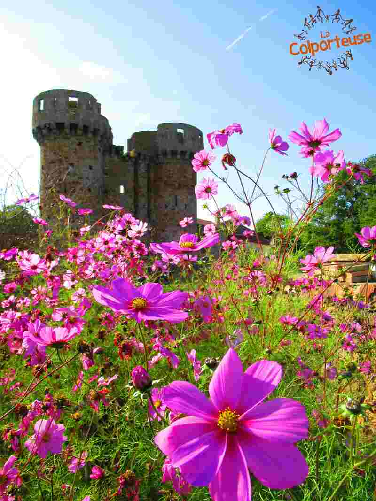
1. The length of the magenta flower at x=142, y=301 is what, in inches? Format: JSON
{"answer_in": 3.0}
